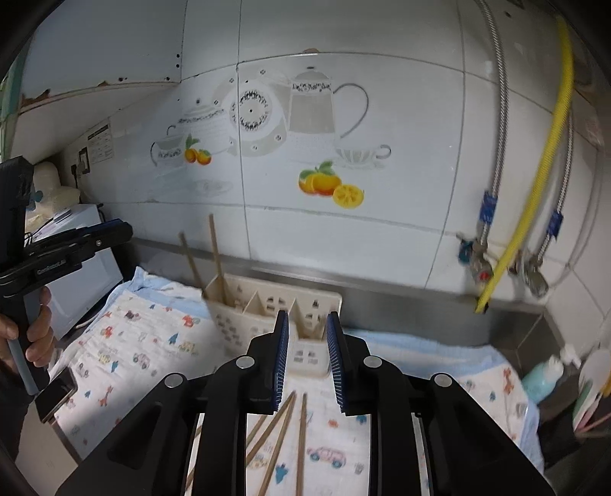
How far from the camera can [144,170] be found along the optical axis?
1.355ft

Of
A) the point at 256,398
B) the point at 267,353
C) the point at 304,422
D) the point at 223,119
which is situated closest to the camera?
the point at 256,398

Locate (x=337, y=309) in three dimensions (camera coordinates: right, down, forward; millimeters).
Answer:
(44, 68, 314)

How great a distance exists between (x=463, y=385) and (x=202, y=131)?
649 mm

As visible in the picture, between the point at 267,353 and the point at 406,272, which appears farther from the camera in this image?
the point at 406,272

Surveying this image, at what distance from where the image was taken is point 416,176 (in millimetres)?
289

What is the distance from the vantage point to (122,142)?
0.39m

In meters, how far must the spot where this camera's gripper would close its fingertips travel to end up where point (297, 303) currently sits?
0.22

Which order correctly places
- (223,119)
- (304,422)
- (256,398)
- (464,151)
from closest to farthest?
(256,398)
(464,151)
(304,422)
(223,119)

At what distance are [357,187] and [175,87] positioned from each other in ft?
1.25

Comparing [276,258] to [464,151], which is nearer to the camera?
[464,151]

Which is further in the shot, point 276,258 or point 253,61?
point 276,258

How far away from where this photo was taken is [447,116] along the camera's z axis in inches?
9.01

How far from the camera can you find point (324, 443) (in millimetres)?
258

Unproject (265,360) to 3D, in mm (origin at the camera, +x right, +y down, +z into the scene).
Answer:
(-15, 39, 83)

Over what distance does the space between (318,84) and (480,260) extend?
0.33 meters

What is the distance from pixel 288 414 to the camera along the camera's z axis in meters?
0.30

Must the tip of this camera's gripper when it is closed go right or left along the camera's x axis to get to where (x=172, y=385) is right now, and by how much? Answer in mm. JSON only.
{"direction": "left", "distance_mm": 45}

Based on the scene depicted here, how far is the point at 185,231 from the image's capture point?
1.545 ft

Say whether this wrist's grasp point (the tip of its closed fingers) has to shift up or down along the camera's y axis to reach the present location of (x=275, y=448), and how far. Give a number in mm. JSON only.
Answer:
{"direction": "down", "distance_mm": 227}

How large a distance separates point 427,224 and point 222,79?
39.9cm

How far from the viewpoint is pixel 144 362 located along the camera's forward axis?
1.143ft

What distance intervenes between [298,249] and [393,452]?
0.38 metres

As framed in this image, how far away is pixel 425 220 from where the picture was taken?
318mm

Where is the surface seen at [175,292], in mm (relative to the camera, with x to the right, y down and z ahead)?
(-312, 79, 501)

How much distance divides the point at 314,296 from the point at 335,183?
0.549 feet

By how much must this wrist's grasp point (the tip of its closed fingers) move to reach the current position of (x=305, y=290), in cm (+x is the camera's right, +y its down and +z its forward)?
(0.0, 0.8, 20.4)
